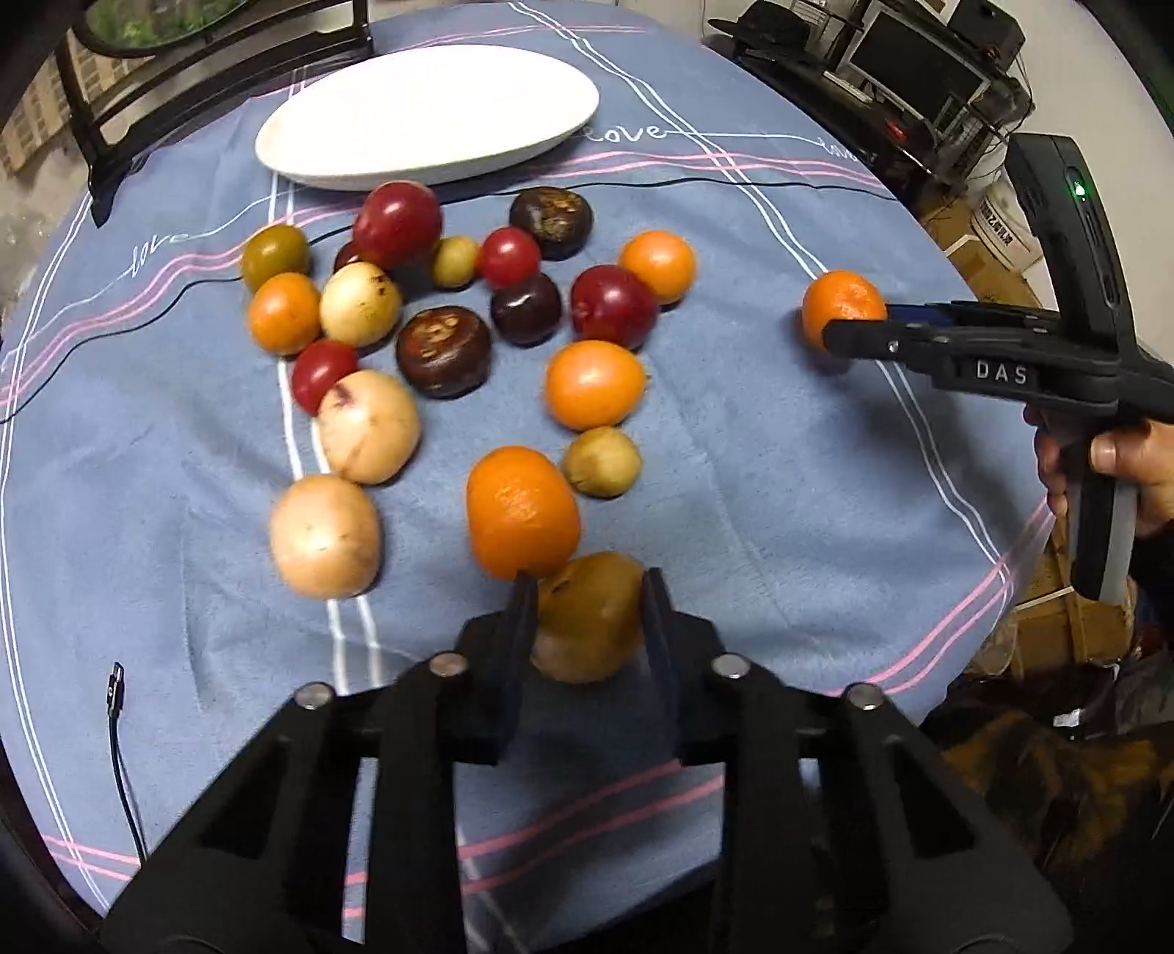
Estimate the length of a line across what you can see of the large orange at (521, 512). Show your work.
Physical size ≈ 3.4 cm
Opposite edges: (468, 519), (577, 505)
Size in pixels = √((577 - 468)² + (519 - 505)²) = 110 px
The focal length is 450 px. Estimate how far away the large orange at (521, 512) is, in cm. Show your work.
Depth = focal length × physical size / size in pixels = 450 × 3.4 / 110 = 13.9 cm
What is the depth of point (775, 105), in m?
0.348
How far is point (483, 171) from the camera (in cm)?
21.6
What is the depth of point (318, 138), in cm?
22.7
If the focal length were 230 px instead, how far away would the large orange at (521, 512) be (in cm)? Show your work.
Depth = focal length × physical size / size in pixels = 230 × 3.4 / 110 = 7.1 cm
